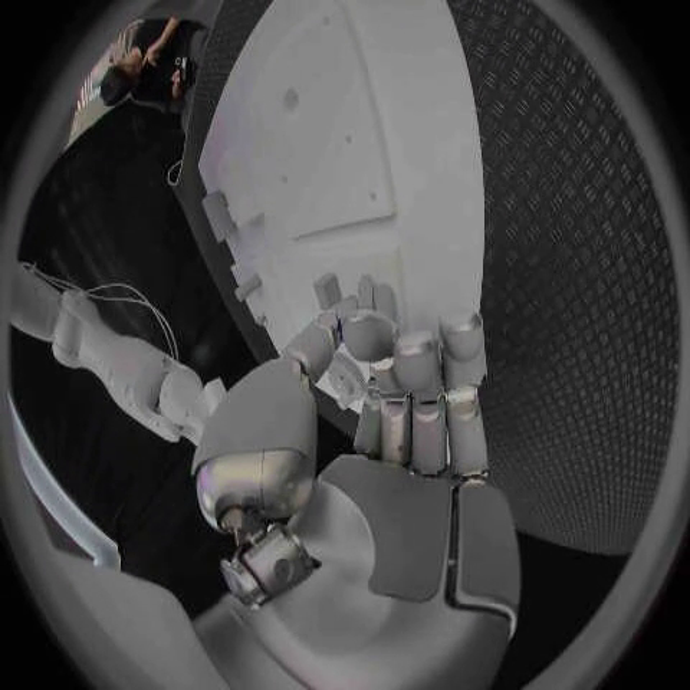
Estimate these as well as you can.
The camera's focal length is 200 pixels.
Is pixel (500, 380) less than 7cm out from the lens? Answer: no
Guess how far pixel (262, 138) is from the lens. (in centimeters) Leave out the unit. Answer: 12.3
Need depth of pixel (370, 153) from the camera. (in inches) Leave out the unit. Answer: 3.4
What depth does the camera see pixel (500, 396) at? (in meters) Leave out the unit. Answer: 0.121
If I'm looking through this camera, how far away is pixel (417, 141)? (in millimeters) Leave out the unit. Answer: 74
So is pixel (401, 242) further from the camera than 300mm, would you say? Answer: no
